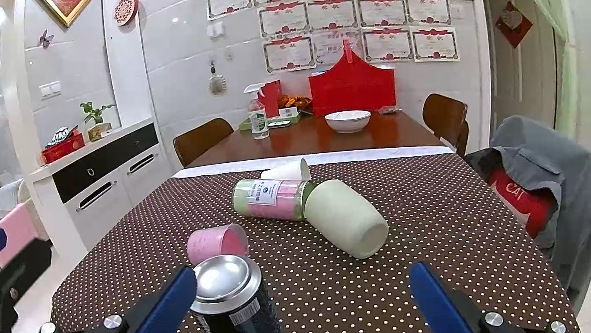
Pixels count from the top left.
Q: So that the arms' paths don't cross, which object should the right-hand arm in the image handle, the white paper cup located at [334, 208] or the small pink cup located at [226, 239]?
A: the white paper cup
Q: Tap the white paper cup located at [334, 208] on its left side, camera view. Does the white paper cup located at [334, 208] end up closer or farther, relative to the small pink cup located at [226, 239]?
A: farther
